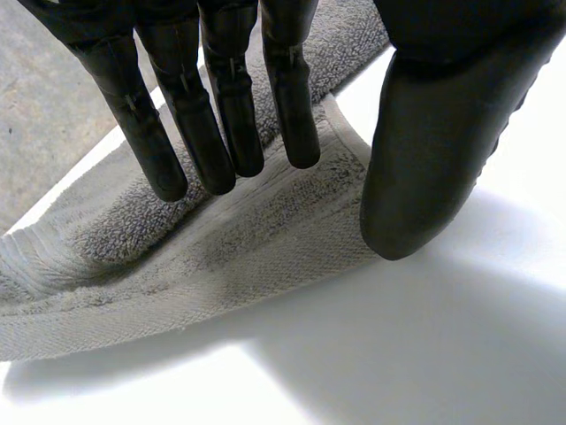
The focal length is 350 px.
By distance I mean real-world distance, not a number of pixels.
the point at column 19, row 192–the point at column 31, row 111 distance:
13.4 centimeters
the point at column 83, row 135 depth from viewpoint:
60.6 centimeters
the point at column 76, row 148 z-depth:
60.4 centimeters
the point at column 31, row 111 camera depth:
55.6 centimeters
